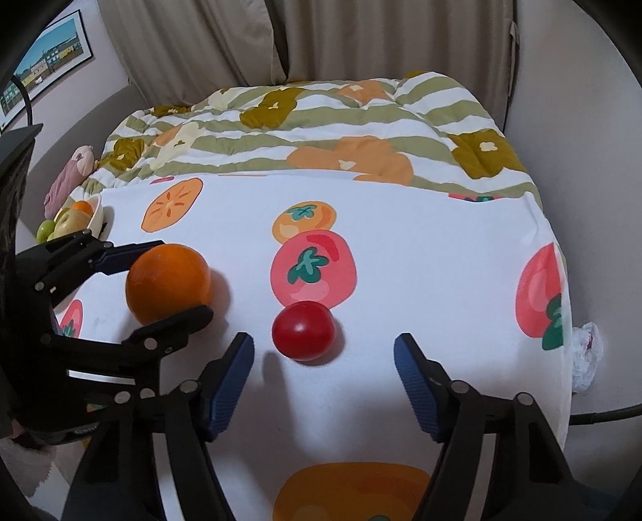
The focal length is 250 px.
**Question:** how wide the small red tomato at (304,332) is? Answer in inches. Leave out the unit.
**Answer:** 1.3

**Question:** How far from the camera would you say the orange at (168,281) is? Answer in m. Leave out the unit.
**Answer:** 0.122

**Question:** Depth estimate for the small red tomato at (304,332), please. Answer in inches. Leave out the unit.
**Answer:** 4.6

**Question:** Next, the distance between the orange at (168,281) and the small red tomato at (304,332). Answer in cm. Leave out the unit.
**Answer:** 8.4

